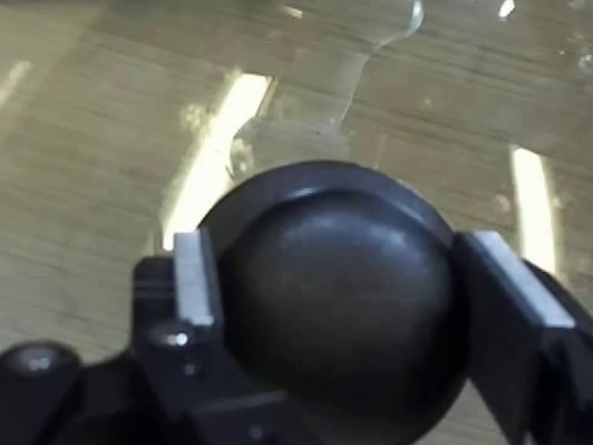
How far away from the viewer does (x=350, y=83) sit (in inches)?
9.11

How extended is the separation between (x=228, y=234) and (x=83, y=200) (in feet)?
0.29

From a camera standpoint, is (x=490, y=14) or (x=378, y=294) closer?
(x=378, y=294)

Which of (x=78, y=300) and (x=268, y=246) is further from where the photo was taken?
(x=78, y=300)

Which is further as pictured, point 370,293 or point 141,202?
point 141,202

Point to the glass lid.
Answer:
(45,163)

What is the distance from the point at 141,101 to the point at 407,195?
0.296ft

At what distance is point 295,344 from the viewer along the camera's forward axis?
15.4 centimetres

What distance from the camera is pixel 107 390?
4.71 inches

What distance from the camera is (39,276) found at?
24.3 centimetres

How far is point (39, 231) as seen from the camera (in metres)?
0.24

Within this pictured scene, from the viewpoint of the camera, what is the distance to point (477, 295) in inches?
6.45

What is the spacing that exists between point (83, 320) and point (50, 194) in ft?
0.12

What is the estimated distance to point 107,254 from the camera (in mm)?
242

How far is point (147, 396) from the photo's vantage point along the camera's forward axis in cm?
11.8

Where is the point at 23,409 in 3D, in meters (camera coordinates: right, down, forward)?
(-0.033, 0.023, 0.105)

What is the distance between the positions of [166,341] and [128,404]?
0.035 feet

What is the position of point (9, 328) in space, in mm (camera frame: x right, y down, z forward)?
(-82, 30, 247)
